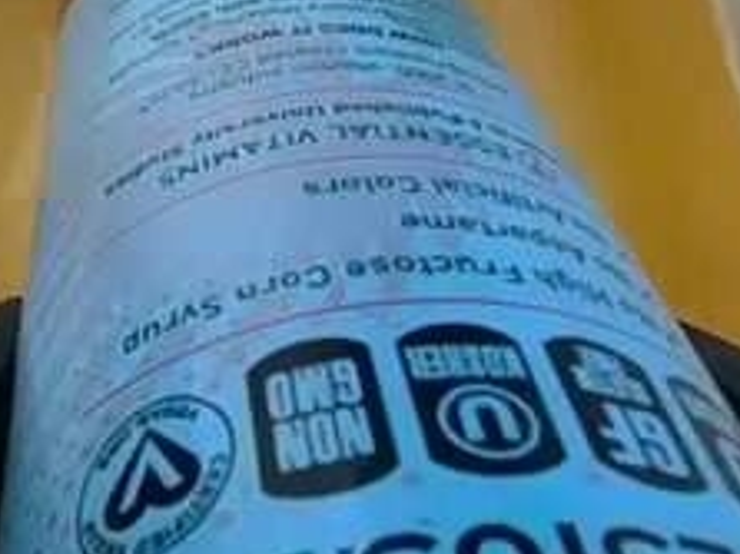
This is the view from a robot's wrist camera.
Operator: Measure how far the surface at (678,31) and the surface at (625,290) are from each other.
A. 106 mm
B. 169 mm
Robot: A
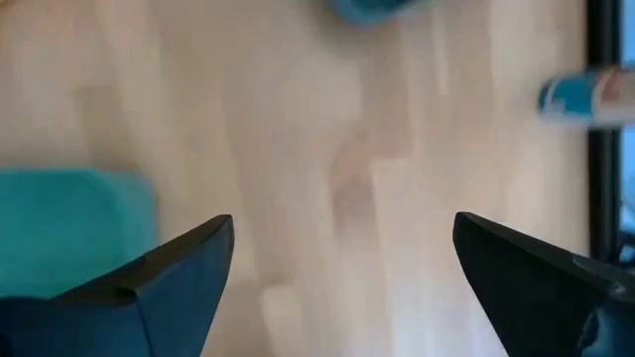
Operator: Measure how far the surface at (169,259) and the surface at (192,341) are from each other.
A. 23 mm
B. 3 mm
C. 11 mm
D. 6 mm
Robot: A
